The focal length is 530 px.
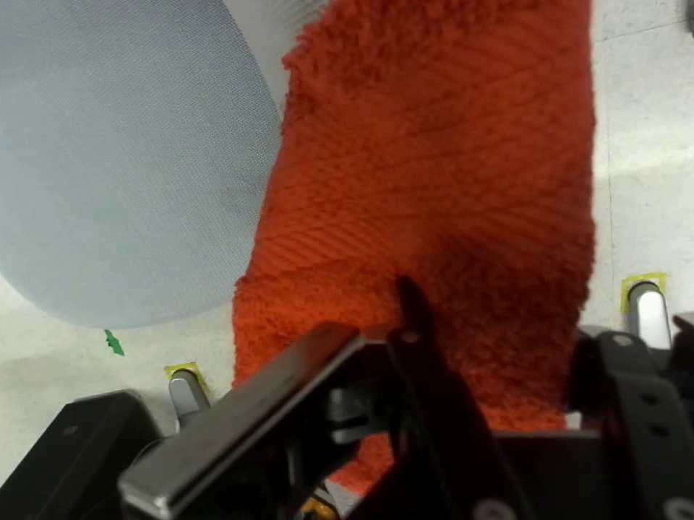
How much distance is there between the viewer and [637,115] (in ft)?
2.993

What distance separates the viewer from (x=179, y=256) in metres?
0.643

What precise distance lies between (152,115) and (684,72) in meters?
0.851

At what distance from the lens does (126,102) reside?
0.572 metres

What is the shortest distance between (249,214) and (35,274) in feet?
0.948

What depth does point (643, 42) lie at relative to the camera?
863mm

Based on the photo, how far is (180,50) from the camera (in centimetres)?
54.4

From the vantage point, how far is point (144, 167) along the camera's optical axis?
0.600 metres

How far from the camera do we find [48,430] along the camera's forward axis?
131.1 centimetres

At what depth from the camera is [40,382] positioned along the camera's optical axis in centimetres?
138.7

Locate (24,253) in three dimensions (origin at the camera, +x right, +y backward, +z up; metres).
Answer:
(-0.391, -0.664, 0.007)

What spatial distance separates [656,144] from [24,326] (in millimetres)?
1432

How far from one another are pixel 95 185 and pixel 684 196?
978 mm

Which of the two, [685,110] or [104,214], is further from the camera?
[685,110]

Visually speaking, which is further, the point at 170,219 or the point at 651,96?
the point at 651,96

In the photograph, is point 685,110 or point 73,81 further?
point 685,110

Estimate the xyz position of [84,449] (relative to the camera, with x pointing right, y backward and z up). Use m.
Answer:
(-0.574, -1.193, -0.418)

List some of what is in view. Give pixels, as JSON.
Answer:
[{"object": "towel", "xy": [428, 167]}]
